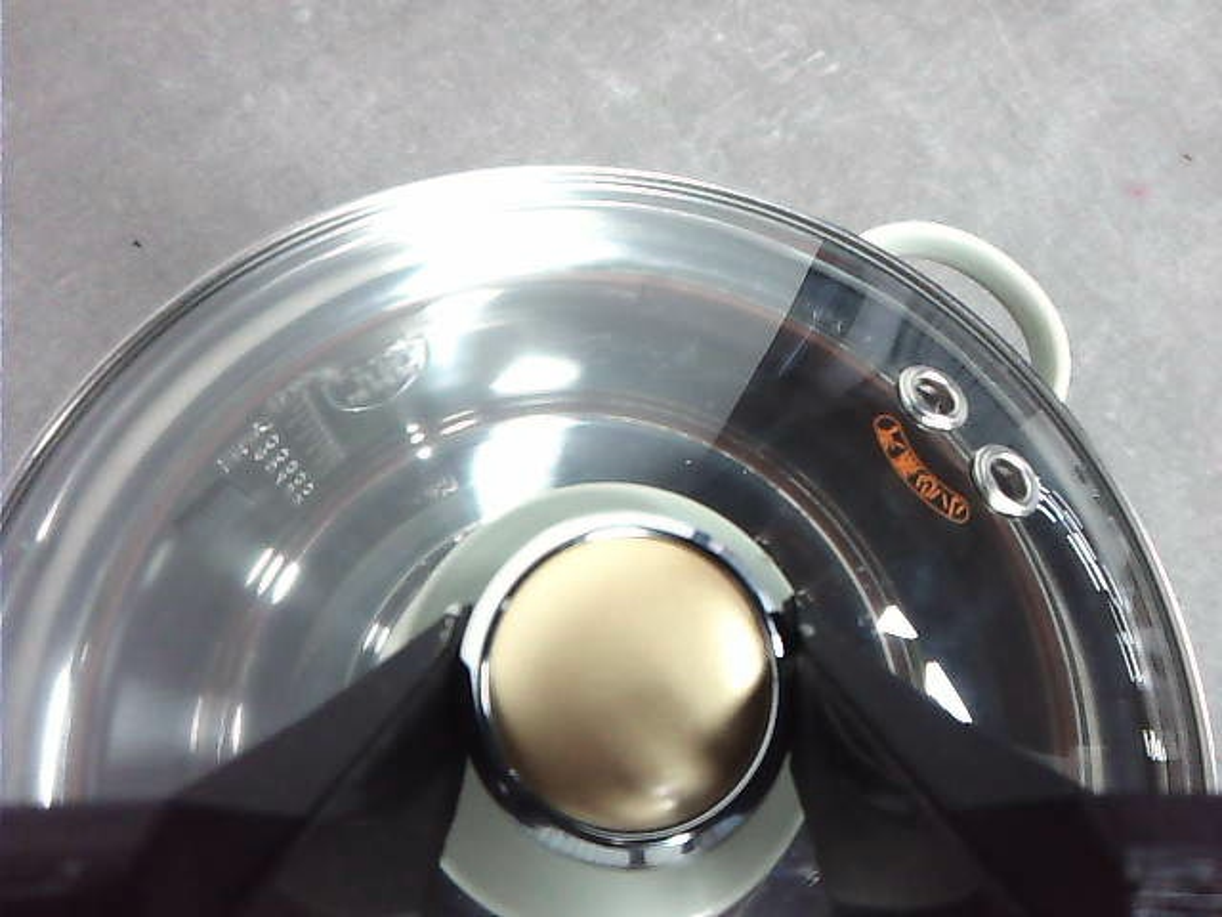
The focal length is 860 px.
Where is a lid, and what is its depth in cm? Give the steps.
Position in the image: (235, 524)
Opposite edges: (14, 490), (1104, 476)
Size in pixels = sqrt((1104 - 14)^2 + (490 - 476)^2) = 1090 px
Physical size ≈ 21.6 cm
Depth = focal length * physical size / size in pixels = 860 * 21.6 / 1090 = 17.0 cm
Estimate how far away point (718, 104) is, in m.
0.394
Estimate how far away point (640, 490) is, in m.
0.145
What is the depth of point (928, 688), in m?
0.199
